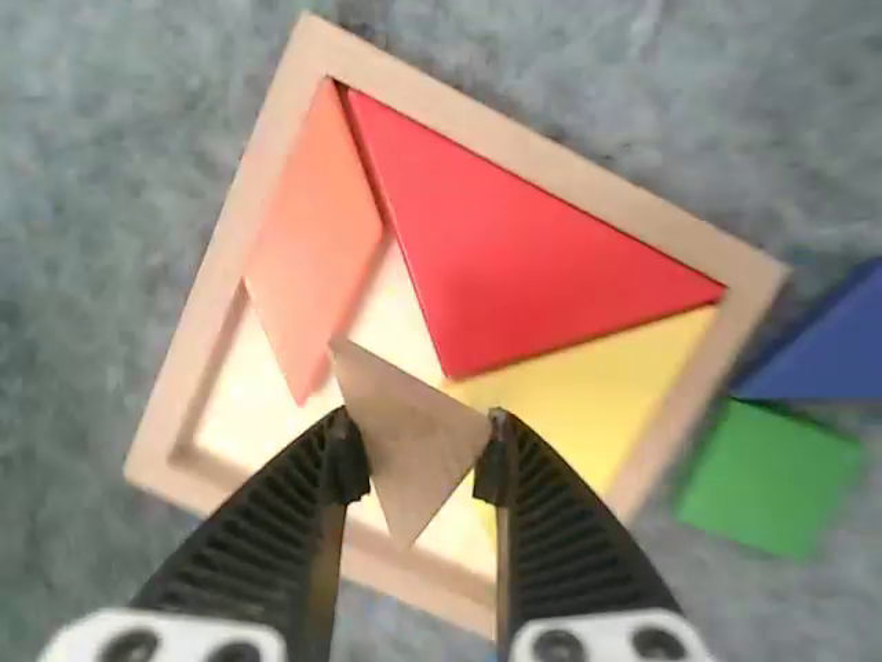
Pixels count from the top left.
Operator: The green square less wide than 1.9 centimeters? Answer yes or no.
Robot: No
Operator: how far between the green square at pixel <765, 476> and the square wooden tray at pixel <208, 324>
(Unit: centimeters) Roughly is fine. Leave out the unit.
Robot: 14
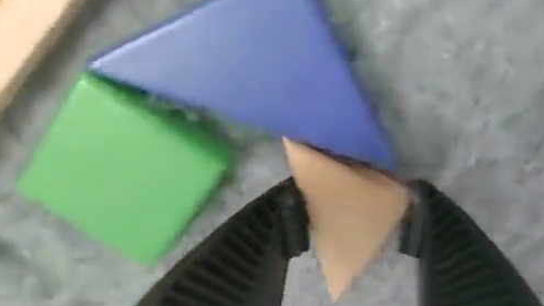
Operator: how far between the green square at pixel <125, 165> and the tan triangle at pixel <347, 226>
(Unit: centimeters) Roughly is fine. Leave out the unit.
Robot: 5
